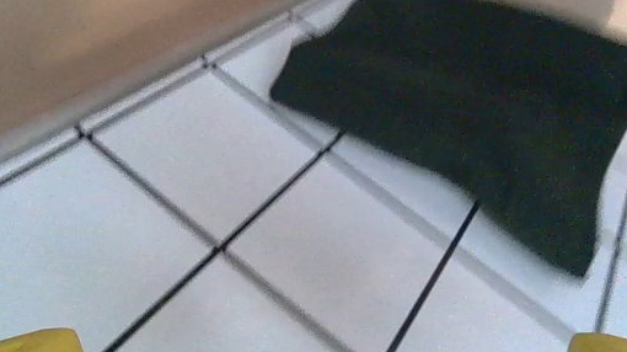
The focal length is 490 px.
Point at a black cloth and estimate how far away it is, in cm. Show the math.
Position in the image: (512, 101)
Opposite edges: (336, 27), (608, 163)
Apparent size = sqrt((608 - 336)^2 + (163 - 27)^2) = 304 px
True size: about 21.7 cm
Depth = focal length * true size / apparent size = 490 * 21.7 / 304 = 35.0 cm
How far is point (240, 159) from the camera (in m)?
0.289
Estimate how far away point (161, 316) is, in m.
0.220
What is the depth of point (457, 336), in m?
0.260
